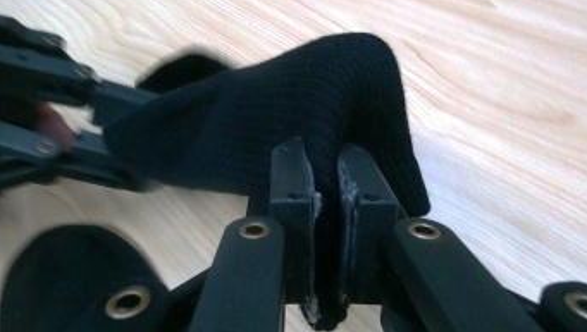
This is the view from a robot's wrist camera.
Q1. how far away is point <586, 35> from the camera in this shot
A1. roughly 0.215 meters

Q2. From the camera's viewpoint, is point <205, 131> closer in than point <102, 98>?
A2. yes

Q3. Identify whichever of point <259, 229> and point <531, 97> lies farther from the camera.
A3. point <531, 97>

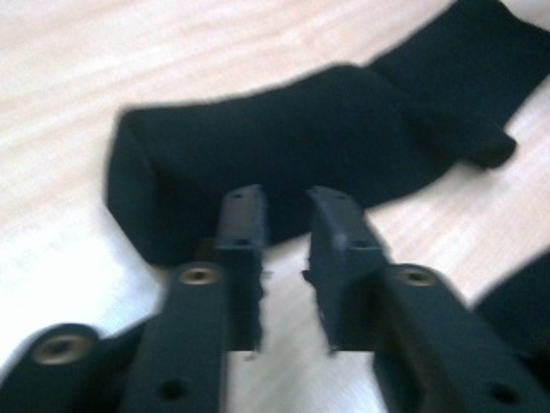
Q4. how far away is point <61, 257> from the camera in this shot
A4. roughly 0.132 meters

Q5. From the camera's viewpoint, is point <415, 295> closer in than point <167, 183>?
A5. yes

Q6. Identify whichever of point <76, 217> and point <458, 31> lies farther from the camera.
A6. point <458, 31>

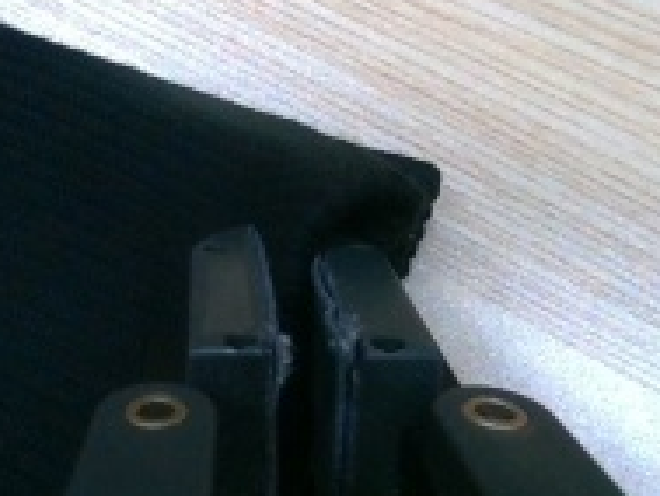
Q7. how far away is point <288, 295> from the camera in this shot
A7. roughly 0.095 meters

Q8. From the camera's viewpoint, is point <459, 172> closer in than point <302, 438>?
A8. no

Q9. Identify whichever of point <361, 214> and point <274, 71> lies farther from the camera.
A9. point <274, 71>

